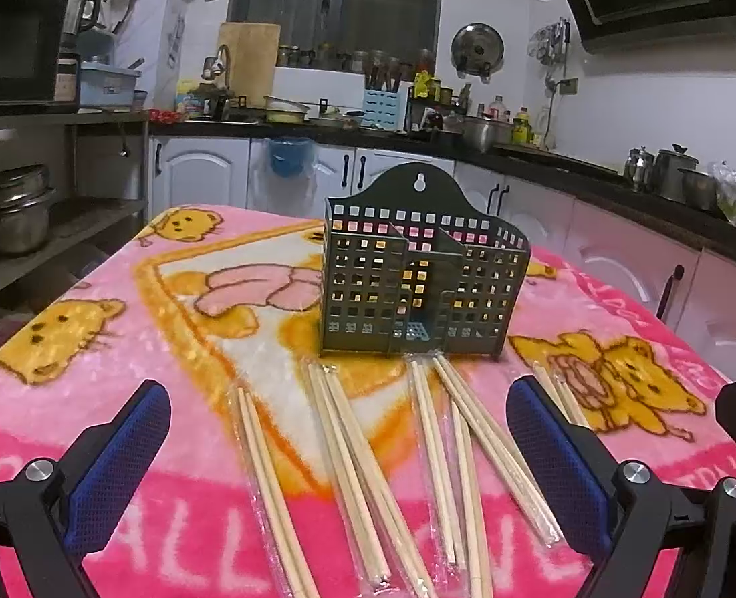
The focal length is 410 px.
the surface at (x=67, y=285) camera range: 102 centimeters
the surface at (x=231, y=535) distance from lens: 17 centimeters
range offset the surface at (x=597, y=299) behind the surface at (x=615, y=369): 21 centimeters
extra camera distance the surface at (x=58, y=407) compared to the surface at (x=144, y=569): 8 centimeters
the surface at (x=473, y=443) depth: 27 centimeters
